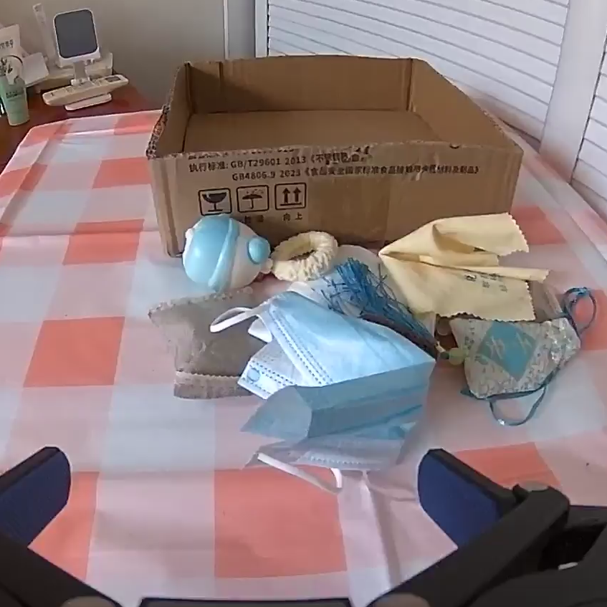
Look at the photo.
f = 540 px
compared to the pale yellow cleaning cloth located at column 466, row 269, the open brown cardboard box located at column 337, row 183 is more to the left in this shot.
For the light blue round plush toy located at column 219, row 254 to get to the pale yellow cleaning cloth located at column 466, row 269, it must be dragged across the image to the right.
